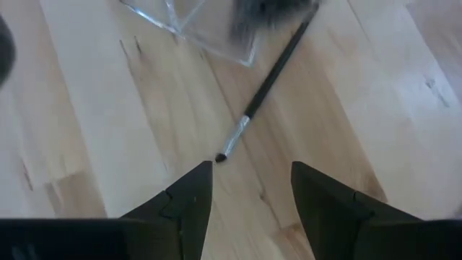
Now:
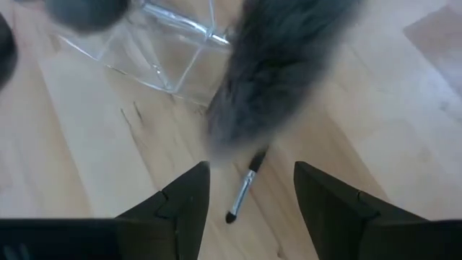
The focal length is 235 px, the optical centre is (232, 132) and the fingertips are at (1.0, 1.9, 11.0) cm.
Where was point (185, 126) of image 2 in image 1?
[185, 66]
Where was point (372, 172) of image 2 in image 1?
[357, 135]
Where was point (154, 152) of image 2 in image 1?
[151, 87]
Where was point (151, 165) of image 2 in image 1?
[147, 100]
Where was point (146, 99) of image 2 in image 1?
[147, 34]
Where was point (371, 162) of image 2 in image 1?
[357, 126]
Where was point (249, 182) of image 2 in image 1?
[243, 127]
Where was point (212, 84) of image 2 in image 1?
[217, 28]
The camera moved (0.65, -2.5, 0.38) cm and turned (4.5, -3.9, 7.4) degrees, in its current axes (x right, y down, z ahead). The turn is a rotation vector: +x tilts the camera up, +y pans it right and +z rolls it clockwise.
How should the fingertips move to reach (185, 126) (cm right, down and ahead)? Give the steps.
Same point in image 1: (185, 66)
Lens distortion: small
Without the rotation = (185, 66) rotated by (-4.5, 3.9, -7.4) degrees = (195, 91)
Shift in y = 91 − 126 = -35 px
Pixels from centre = 91 − 132 = -41 px
Depth = (focal length × move down − pixels from centre × move ahead) ÷ shift = (235 × (-2.5) − (-41) × 0.38) ÷ (-35) = (-587.5 − (-15.58)) ÷ (-35) = -571.92 ÷ (-35) = 16.3 cm
Right of the camera = (x − centre x) × depth ÷ focal length = (185 − 232) × 16.3 ÷ 235 = -3.3 cm
Down from the camera = (y − centre y) × depth ÷ focal length = (126 − 132) × 16.3 ÷ 235 = -0.4 cm
Offset = (right, down, depth) − fingertips = (-3.3, -0.4, 16.3) − (1.0, 1.9, 11.0) = (-4.3, -2.3, 5.3) cm
Would the fingertips close on that exact spot? no
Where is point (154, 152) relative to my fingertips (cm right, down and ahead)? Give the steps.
Same point in image 1: (151, 87)
Lens distortion: small
Without the rotation = (151, 87) rotated by (-4.5, 3.9, -7.4) degrees = (165, 116)
Shift in y = 116 − 152 = -36 px
Pixels from centre = 116 − 132 = -16 px
Depth = (focal length × move down − pixels from centre × move ahead) ÷ shift = (235 × (-2.5) − (-16) × 0.38) ÷ (-36) = (-587.5 − (-6.08)) ÷ (-36) = -581.42 ÷ (-36) = 16.2 cm
Right of the camera = (x − centre x) × depth ÷ focal length = (154 − 232) × 16.2 ÷ 235 = -5.4 cm
Down from the camera = (y − centre y) × depth ÷ focal length = (152 − 132) × 16.2 ÷ 235 = 1.4 cm
Offset = (right, down, depth) − fingertips = (-5.4, 1.4, 16.2) − (1.0, 1.9, 11.0) = (-6.4, -0.5, 5.2) cm
Would the fingertips close on that exact spot? no
